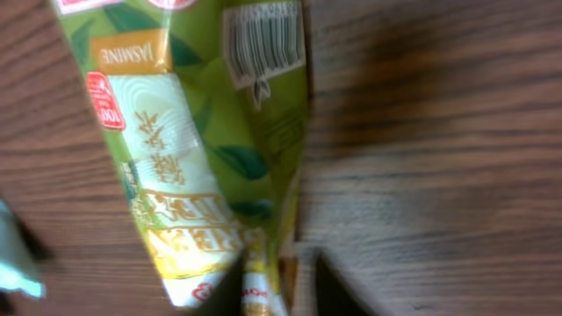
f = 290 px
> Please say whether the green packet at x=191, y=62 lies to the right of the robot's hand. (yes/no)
No.
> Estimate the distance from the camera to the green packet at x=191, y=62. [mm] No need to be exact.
62
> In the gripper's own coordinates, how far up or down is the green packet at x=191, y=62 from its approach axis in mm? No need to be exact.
up by 64
